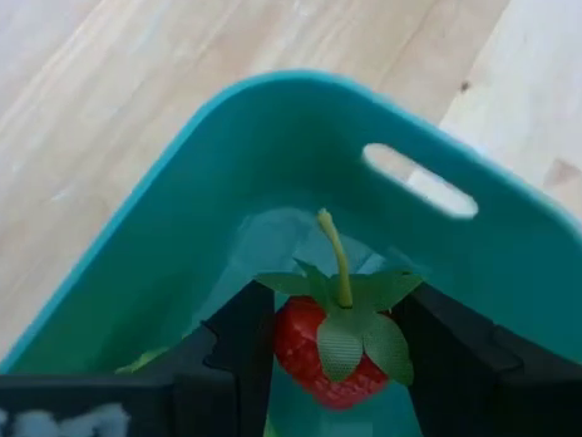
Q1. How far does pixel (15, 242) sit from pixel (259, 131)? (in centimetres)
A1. 9.6cm.

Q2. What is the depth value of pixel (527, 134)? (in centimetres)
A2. 16.1cm.

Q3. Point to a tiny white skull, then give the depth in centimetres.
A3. Not in view.

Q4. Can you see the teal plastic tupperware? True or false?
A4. True.

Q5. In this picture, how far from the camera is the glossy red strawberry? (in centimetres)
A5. 8.8cm.

